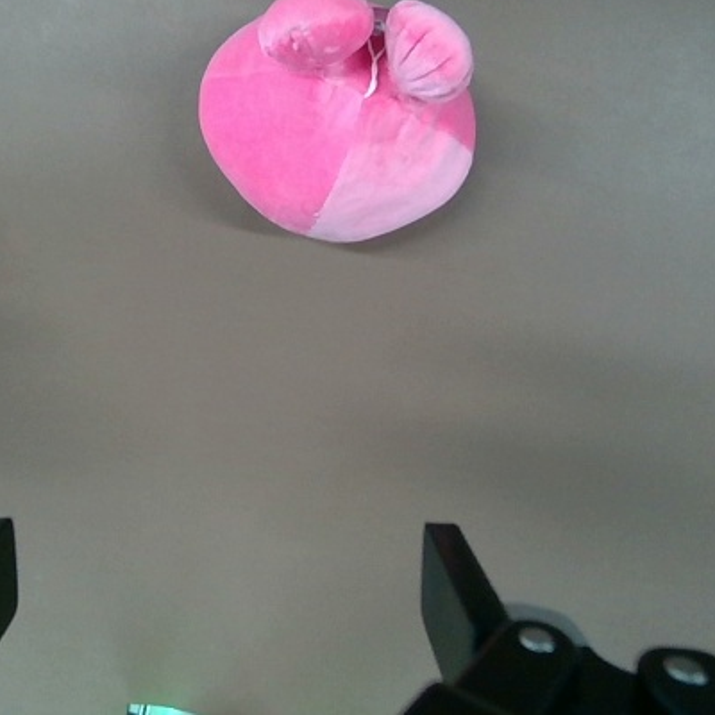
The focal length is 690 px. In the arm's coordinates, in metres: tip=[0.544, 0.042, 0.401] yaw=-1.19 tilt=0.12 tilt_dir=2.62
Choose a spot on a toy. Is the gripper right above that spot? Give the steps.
Toy: pixel (336, 108)
Where the gripper would land: (299, 269)
Error right in the image ~ 0.027 m
Error up in the image ~ 0.116 m
Image right, in the arm's axes = (cos(yaw), sin(yaw)) = (cos(-1.19), sin(-1.19)) = (0.372, -0.928)
Image up, in the arm's axes = (-sin(yaw), cos(yaw)) = (0.928, 0.372)
Move = error right * image right + error up * image up = 0.027 * (0.372, -0.928) + 0.116 * (0.928, 0.372) = (0.118, 0.018) m
Target = tip + move = (0.544, 0.042) + (0.118, 0.018) = (0.662, 0.060) m
Distance to move = sqrt(0.118**2 + 0.018**2) = 0.119 m
Lined up (within 0.02 m)? 0.119 >= 0.02, so no
